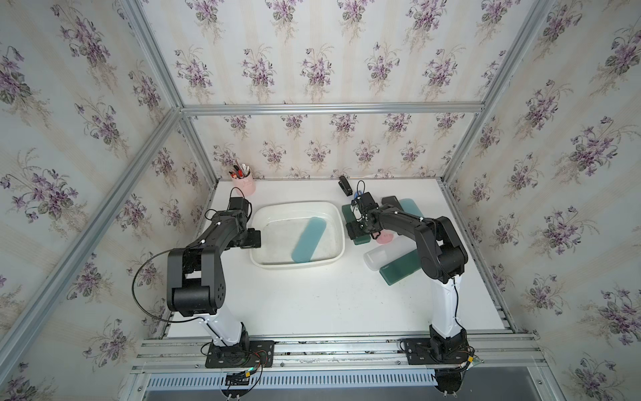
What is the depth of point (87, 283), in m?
0.599
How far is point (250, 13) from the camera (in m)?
0.755
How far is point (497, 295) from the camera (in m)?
0.918
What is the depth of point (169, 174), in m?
0.927
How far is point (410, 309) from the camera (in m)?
0.846
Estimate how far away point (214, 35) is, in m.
0.790
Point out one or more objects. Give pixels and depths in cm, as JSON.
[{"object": "white plastic storage box", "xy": [282, 224], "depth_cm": 106.0}, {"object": "dark green pencil case front", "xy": [393, 272], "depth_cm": 90.9}, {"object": "aluminium front rail frame", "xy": [503, 362], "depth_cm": 74.2}, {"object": "pink pen holder cup", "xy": [247, 183], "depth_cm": 109.9}, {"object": "clear pencil case front", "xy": [375, 258], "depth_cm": 94.3}, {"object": "pens in cup", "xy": [237, 173], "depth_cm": 107.3}]
